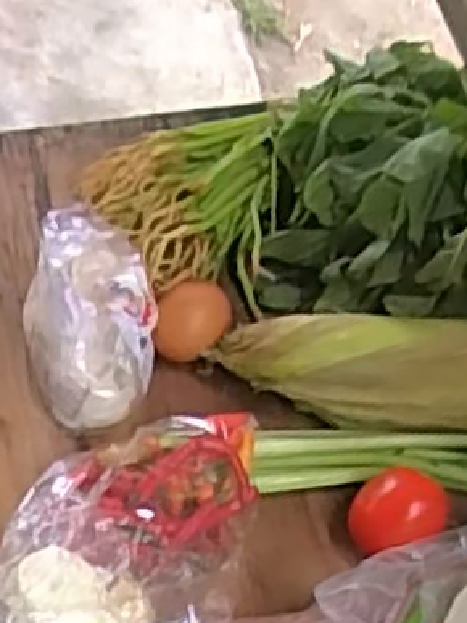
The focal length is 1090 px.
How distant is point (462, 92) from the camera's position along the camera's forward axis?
67.8 cm

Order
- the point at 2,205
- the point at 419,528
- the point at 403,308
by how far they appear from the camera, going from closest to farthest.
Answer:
the point at 419,528
the point at 403,308
the point at 2,205

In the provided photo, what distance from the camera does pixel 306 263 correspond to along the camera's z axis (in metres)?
0.71

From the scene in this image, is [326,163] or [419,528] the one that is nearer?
[419,528]

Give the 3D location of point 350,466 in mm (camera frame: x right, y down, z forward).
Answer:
(68, 90, 626)

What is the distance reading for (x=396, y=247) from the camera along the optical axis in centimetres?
64.5

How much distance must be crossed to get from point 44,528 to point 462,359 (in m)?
0.26

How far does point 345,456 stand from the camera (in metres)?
0.63

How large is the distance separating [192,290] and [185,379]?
0.182 feet

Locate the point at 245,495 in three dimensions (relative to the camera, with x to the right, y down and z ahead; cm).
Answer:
(0.7, 10.1, 59.3)

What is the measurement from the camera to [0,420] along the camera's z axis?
0.64 m

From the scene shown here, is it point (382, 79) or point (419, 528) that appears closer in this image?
point (419, 528)

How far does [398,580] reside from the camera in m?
0.55

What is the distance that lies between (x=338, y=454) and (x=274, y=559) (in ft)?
0.23

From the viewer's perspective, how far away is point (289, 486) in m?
0.62

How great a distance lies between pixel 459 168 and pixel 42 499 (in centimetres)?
29.9

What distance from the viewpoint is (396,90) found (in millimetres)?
681

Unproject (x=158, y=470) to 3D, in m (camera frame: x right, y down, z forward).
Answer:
(-0.041, 0.086, 0.582)

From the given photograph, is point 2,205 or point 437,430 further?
point 2,205

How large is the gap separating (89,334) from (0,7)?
1635 millimetres

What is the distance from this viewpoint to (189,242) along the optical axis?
26.30 inches

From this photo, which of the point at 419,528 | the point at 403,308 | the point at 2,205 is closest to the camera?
the point at 419,528

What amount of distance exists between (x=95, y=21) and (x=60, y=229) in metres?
1.64
